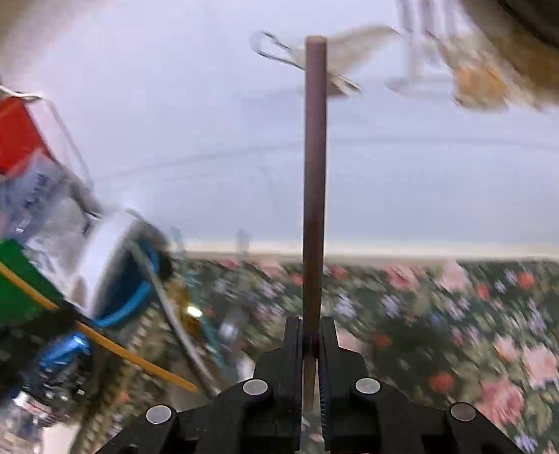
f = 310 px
the spot at column 335, row 429 vs the spot at column 63, row 282 farther	spot at column 63, row 282
point-to-point distance the spot at column 508, row 321–the spot at column 368, row 305 (m)	0.19
range to the spot at column 271, row 263 (m)	0.46
lens-to-spot at column 150, row 11 distance (m)	0.25
